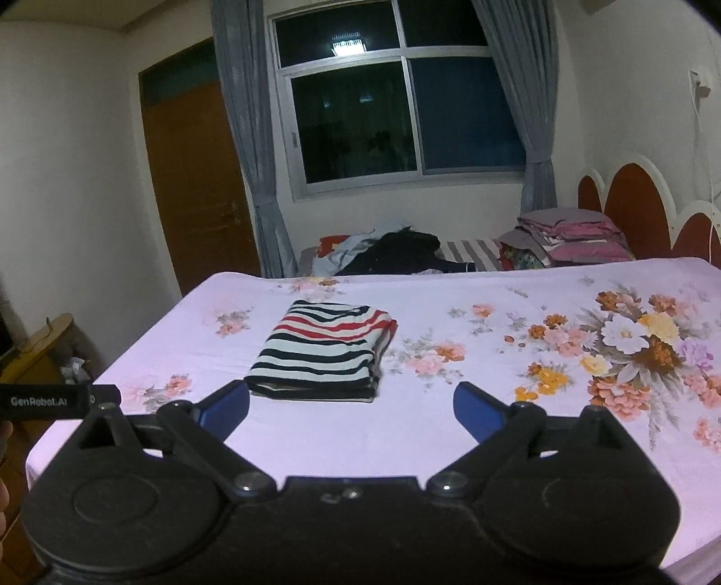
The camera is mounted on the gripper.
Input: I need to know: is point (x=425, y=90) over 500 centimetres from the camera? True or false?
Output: False
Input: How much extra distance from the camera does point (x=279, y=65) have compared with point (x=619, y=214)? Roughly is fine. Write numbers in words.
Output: Fifty-one centimetres
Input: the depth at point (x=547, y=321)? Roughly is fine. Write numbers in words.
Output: Sixty-four centimetres
